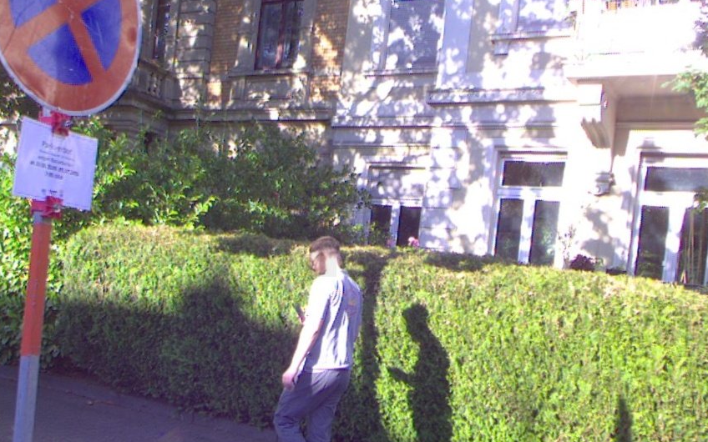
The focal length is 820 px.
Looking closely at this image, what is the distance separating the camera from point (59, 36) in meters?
2.38

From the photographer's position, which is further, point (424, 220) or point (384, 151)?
point (384, 151)

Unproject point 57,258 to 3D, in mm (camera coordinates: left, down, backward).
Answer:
(3244, 392, -8893)

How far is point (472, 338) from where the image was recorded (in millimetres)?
6216

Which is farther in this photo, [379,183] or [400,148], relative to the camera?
[400,148]

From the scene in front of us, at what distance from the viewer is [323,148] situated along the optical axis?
53.6 feet

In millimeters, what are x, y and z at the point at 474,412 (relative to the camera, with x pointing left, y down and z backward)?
(-917, 1409, -6210)

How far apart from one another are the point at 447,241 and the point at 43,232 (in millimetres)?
6521

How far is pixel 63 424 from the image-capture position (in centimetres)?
718

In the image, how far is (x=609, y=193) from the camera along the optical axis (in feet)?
39.8

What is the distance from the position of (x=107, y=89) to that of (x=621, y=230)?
1051 cm

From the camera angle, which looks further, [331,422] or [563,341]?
[563,341]

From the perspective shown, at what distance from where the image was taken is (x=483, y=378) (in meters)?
6.13

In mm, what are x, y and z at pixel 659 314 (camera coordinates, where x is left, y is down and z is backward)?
(-2110, 629, -5749)

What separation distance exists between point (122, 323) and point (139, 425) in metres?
1.03

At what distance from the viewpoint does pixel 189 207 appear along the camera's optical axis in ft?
34.0

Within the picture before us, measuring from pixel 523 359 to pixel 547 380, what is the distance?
230mm

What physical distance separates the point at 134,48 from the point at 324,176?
11845 millimetres

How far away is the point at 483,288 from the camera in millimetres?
6255

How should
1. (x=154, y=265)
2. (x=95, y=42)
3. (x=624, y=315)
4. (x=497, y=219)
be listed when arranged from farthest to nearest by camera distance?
(x=497, y=219) → (x=154, y=265) → (x=624, y=315) → (x=95, y=42)

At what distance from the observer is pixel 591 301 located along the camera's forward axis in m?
5.95

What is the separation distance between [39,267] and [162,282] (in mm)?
1895

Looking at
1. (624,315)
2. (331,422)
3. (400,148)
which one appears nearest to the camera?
(331,422)
